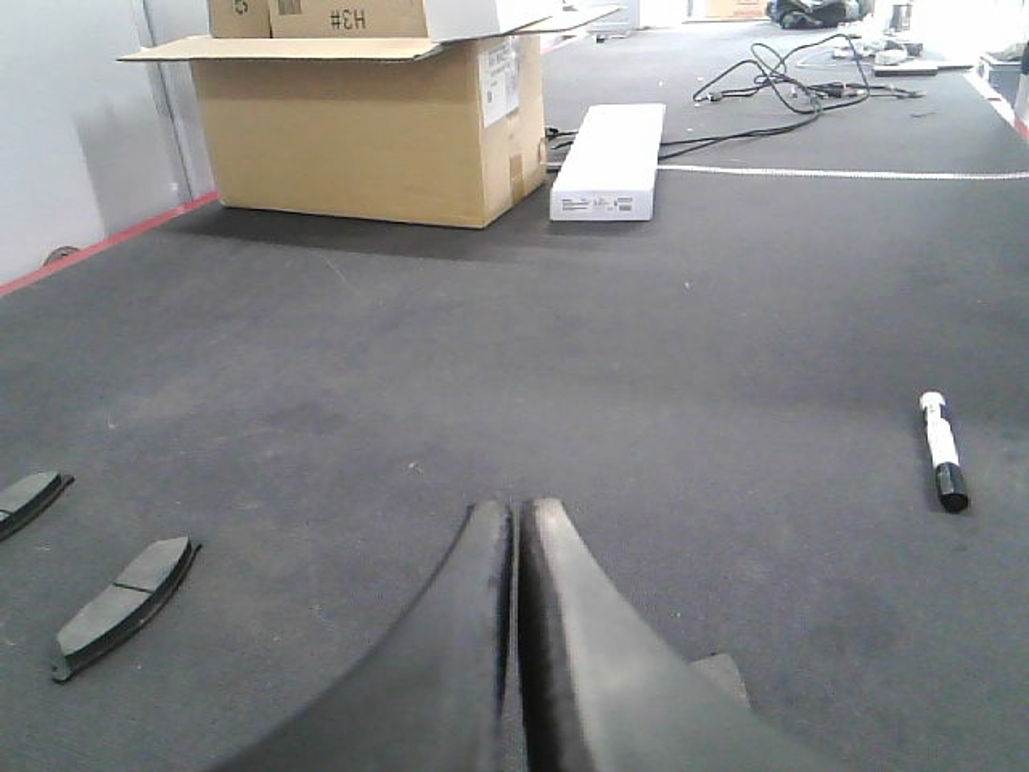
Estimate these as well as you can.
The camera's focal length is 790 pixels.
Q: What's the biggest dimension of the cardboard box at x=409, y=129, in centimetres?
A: 50.0
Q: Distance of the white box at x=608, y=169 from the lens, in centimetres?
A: 114.9
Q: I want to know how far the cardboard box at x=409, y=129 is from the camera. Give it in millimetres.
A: 1061
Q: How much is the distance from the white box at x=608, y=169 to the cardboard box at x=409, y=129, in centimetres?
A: 29.1
